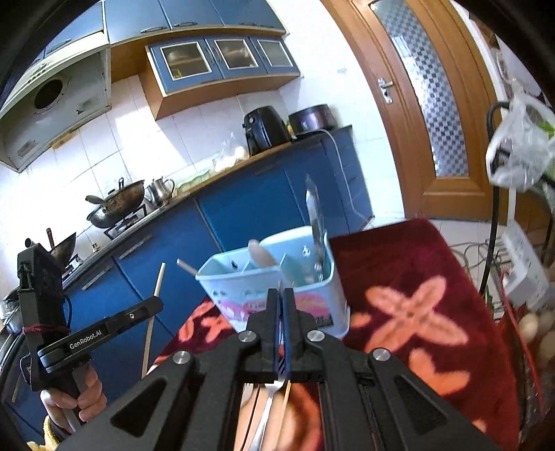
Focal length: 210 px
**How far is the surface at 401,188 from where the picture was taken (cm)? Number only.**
132.5

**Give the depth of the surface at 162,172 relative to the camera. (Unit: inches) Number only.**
42.6

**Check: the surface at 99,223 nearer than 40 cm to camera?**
Nope

